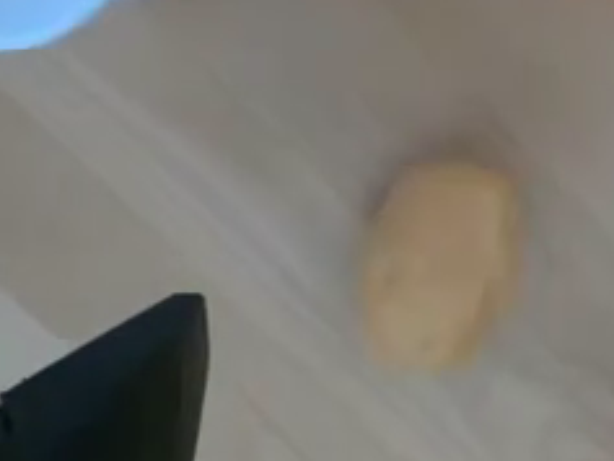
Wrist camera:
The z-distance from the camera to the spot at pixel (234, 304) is 25.3 cm.
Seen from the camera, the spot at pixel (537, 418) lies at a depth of 25.3 cm.
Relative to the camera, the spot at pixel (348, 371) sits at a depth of 25.6 cm.
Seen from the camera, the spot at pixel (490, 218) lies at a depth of 21.9 cm.
